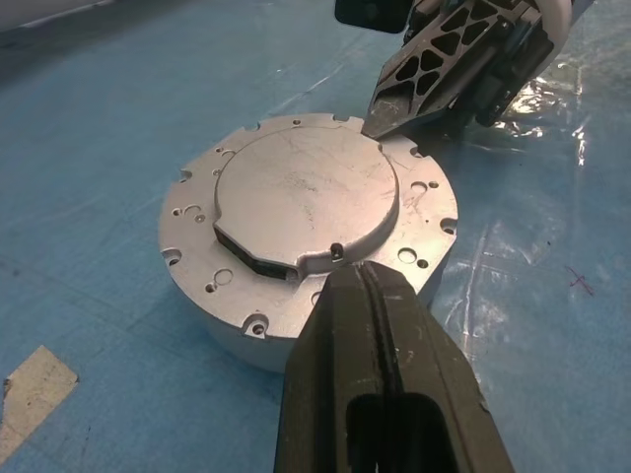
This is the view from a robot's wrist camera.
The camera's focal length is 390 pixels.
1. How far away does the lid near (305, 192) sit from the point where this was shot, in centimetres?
12.1 cm
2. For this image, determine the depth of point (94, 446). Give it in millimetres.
112 mm
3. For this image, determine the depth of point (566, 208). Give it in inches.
6.3 in
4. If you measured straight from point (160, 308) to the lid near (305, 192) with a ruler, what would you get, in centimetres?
7.3 cm
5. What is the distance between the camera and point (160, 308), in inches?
5.7 in
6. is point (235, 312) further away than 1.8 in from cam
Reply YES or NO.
YES
